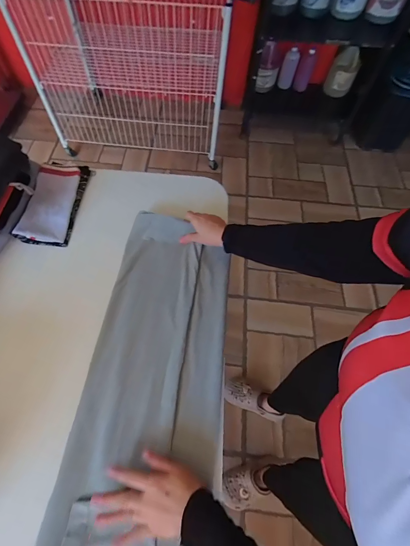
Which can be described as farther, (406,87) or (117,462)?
(406,87)

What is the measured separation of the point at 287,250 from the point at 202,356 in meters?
0.245

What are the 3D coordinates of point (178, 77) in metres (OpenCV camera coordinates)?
(-0.131, -0.926, 1.266)

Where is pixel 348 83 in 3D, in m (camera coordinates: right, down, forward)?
(0.861, -1.169, 1.717)

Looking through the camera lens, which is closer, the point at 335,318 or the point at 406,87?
the point at 335,318

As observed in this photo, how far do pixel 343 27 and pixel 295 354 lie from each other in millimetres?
1615

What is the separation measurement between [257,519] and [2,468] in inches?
34.44

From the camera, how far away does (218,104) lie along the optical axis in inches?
55.96

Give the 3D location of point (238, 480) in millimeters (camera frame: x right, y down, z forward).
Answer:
(102, 683, 1045)

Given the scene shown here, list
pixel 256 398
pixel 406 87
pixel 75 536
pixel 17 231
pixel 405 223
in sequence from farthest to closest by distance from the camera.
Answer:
1. pixel 406 87
2. pixel 256 398
3. pixel 17 231
4. pixel 75 536
5. pixel 405 223

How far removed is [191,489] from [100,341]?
10.26 inches

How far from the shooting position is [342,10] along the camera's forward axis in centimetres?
141.3

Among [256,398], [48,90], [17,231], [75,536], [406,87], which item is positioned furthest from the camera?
[406,87]

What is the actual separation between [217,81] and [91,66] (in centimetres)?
59.4

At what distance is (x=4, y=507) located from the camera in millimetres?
513

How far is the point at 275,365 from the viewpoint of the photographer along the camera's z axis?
49.49 inches

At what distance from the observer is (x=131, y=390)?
1.693 ft

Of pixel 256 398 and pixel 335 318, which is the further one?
pixel 335 318

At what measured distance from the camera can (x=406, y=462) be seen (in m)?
0.215

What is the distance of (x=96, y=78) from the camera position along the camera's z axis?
4.056 ft

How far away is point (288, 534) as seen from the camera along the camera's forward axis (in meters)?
1.046

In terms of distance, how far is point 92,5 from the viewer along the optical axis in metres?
1.039

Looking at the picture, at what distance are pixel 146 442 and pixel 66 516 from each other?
0.444ft
